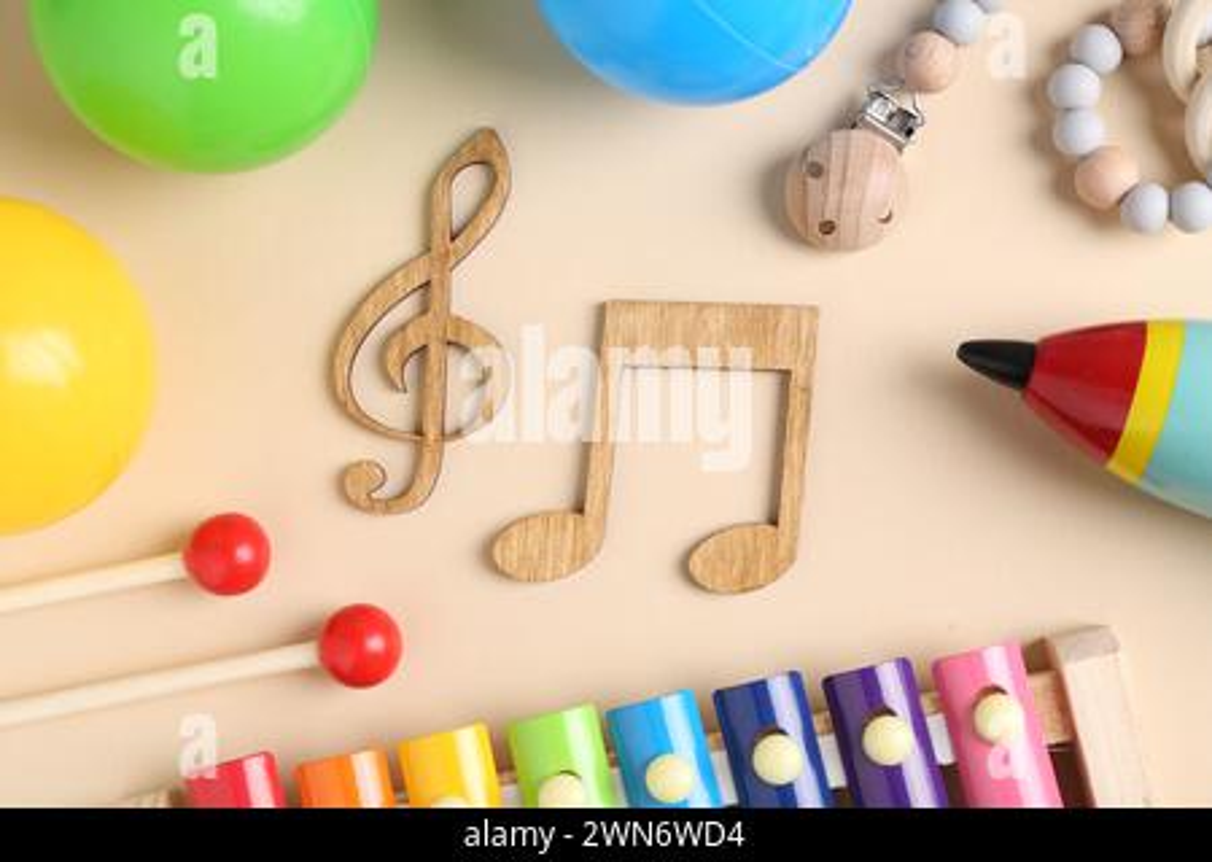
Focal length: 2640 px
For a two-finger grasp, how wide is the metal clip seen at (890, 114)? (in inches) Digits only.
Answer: 0.6
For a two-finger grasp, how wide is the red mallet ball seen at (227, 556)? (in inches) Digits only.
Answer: 0.8
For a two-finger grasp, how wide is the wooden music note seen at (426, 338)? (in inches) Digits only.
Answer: 1.6
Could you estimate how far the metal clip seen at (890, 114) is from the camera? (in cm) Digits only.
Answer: 66.4
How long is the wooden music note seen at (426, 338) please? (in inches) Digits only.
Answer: 3.9
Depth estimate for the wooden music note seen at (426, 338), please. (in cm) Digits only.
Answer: 66.0
